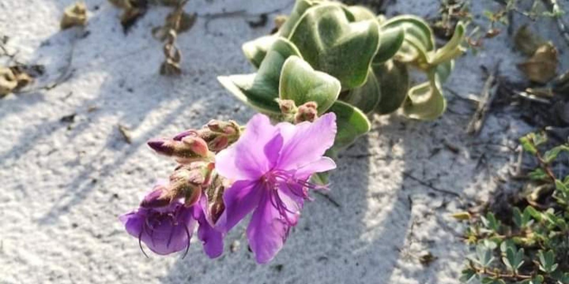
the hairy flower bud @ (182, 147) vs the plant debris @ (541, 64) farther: the plant debris
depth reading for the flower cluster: 44.9 cm
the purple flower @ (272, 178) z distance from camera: 45.9 cm
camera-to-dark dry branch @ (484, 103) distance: 64.3 cm
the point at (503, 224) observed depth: 59.3 cm
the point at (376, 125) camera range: 63.7 cm
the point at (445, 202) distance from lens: 60.3 cm
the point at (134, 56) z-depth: 68.4 cm
